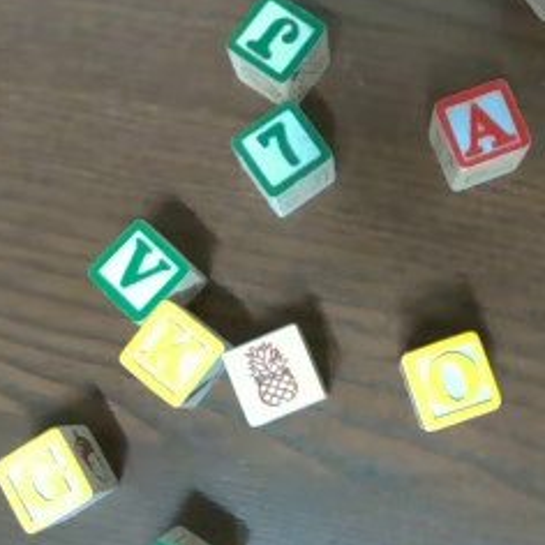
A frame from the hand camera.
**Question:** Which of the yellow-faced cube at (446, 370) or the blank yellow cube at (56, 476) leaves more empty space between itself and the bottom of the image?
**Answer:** the yellow-faced cube

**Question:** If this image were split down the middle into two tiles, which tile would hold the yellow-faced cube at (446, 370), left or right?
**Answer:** right

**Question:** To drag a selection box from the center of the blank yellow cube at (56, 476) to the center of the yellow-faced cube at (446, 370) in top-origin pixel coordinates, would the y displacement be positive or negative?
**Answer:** negative

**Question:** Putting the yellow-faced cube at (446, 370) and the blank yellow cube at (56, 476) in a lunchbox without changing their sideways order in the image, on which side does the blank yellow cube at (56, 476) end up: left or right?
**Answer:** left

